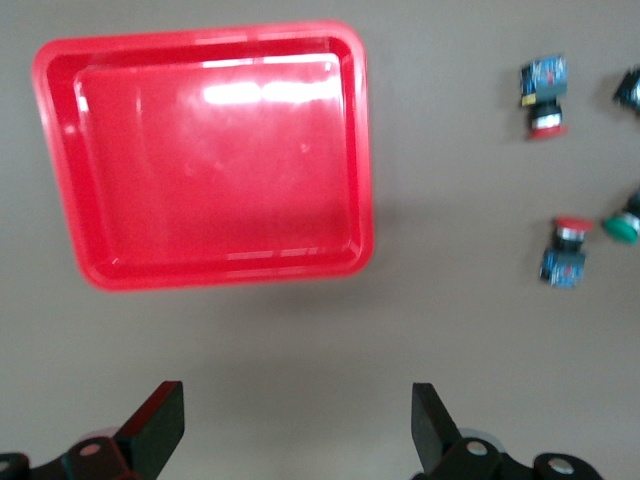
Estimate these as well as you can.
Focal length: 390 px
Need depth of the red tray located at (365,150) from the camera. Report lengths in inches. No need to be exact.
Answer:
I'd say 16 in.
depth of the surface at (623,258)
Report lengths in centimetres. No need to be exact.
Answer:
Looks like 48 cm.
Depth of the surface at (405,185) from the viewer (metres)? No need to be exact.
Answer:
It's roughly 0.45 m from the lens.
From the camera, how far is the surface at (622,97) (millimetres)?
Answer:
About 418 mm from the camera.
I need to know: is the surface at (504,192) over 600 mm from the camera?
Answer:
No.
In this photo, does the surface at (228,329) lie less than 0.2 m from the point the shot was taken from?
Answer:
No.
